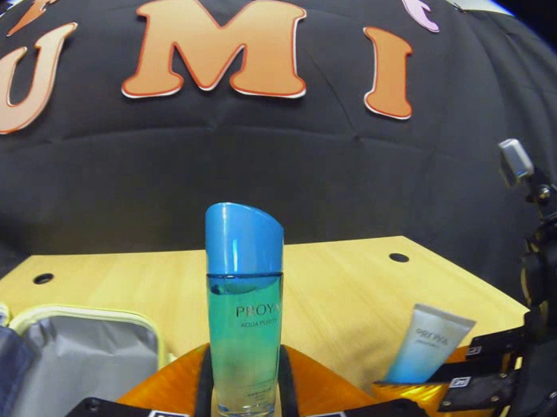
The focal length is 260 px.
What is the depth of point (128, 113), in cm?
44.6
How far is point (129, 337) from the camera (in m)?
0.287
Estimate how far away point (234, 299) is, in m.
0.107
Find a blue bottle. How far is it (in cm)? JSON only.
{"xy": [243, 228], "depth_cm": 10.6}
